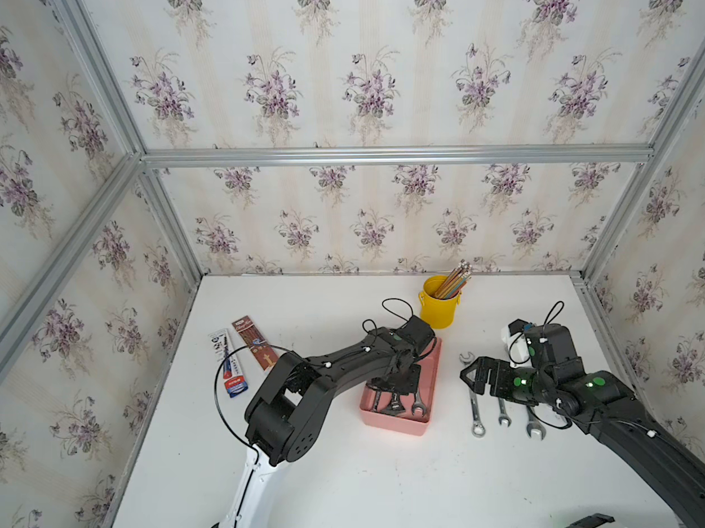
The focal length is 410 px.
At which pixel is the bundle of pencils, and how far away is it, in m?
(459, 274), 1.010 m
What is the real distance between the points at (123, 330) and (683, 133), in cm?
132.8
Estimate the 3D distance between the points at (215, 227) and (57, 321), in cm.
48.3
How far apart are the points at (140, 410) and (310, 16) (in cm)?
93.3
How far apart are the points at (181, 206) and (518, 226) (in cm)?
91.6
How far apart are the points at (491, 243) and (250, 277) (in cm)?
72.3
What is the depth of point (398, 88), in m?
0.886
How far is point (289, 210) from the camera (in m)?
1.109
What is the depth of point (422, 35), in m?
0.810
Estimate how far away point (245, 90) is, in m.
0.874
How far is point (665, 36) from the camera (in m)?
0.808
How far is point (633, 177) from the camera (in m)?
1.022
